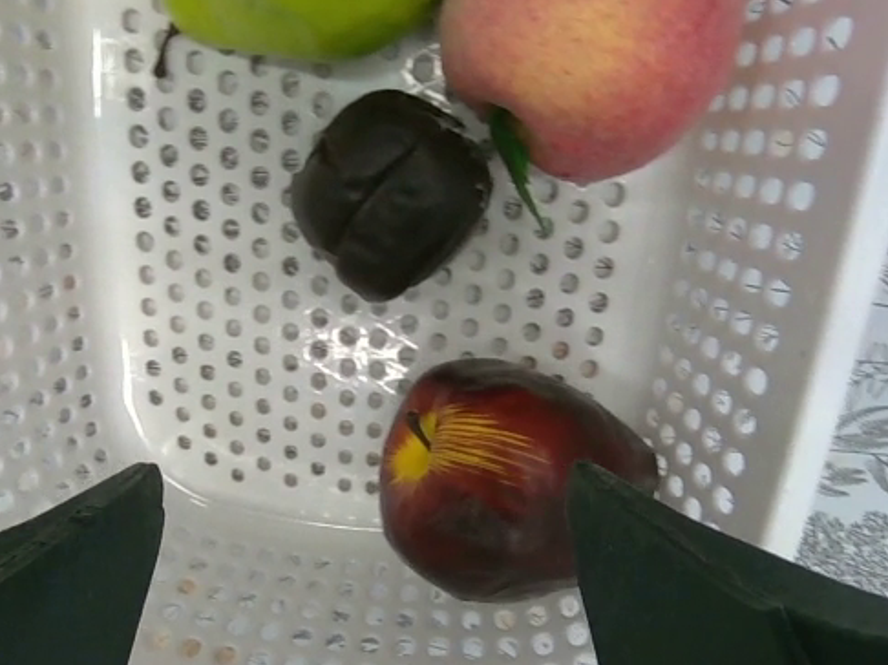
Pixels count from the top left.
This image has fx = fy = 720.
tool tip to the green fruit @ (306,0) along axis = 3.9 inches
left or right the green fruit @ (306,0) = Left
